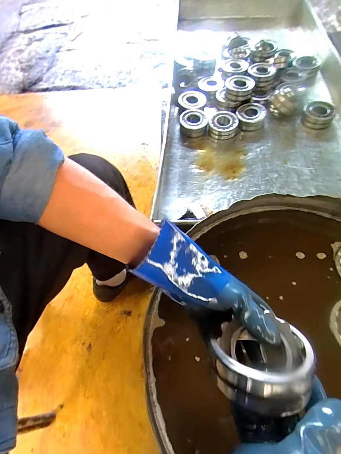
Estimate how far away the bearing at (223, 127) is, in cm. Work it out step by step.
Opposite edges: (208, 125), (238, 125)
Real span ≈ 12.3 cm
Span in pixels = 238 - 208 = 30 px
Focal length ≈ 230 px
Depth = focal length × real span / span in pixels = 230 × 12.3 / 30 = 94.3 cm
